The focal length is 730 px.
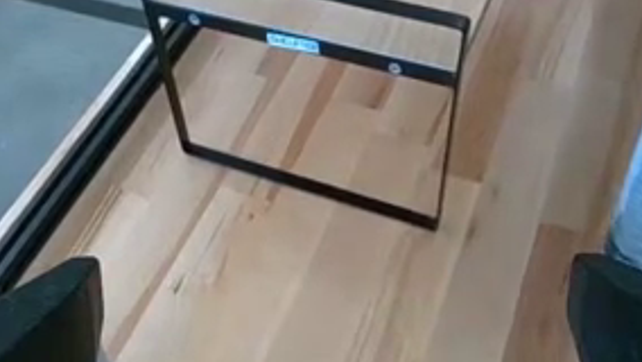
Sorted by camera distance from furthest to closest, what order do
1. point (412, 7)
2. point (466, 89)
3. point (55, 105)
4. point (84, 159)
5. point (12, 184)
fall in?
1. point (55, 105)
2. point (12, 184)
3. point (466, 89)
4. point (84, 159)
5. point (412, 7)

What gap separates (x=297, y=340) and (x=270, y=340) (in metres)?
0.017

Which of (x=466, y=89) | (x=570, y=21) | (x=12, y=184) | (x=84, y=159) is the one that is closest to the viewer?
(x=84, y=159)

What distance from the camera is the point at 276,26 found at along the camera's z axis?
0.425 metres

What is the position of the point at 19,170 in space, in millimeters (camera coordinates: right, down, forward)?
(-716, -24, 1684)

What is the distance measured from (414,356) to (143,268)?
19.0 cm

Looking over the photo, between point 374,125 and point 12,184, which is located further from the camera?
point 12,184

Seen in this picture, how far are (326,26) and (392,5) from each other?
48 mm

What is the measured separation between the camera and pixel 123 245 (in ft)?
1.672

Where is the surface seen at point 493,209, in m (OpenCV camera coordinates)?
(0.119, 0.019, 0.519)

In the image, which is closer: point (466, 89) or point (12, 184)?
point (466, 89)

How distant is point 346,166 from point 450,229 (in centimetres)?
9.1

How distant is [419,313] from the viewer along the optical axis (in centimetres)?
47.2

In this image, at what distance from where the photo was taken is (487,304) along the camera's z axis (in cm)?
47.4

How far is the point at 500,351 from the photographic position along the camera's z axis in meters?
0.454

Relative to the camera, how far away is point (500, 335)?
0.460 m

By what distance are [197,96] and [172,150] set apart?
0.060m

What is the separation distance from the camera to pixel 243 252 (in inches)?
19.82

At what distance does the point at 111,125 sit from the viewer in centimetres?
56.7

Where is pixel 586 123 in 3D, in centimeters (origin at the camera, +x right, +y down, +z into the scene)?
(19.9, -4.4, 56.5)

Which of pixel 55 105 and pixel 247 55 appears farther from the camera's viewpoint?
pixel 55 105

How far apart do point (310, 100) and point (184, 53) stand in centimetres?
12.8

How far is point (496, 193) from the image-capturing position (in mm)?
529
